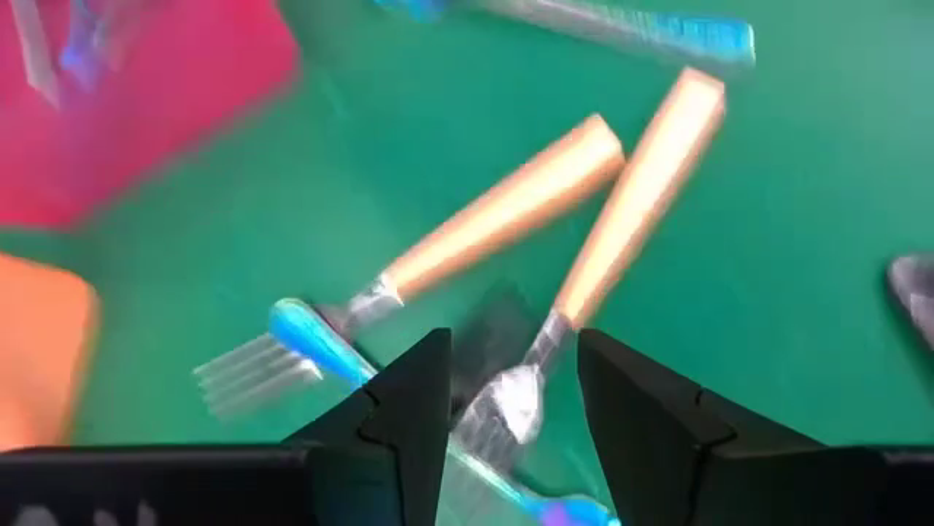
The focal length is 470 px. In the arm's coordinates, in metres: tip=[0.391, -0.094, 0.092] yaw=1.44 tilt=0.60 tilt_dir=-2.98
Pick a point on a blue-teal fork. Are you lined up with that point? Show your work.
Blue-teal fork: pixel (310, 339)
Going straight down, the gripper lands at: (539, 361)
Offset right in the picture ≈ -0.100 m
Offset up in the picture ≈ 0.010 m
Picture right, in the arm's axes = (cos(yaw), sin(yaw)) = (cos(1.44), sin(1.44)) = (0.130, 0.991)
Picture up, in the arm's axes = (-sin(yaw), cos(yaw)) = (-0.991, 0.130)
Move = offset right · picture right + offset up · picture up = -0.100 · (0.130, 0.991) + 0.010 · (-0.991, 0.130) = (-0.023, -0.098) m
New position = tip + move = (0.391, -0.094) + (-0.023, -0.098) = (0.368, -0.192) m
Length of the move = √((-0.023)² + (-0.098)²) = 0.101 m
Lined up (within 0.02 m)? 0.101 ≥ 0.02, so no
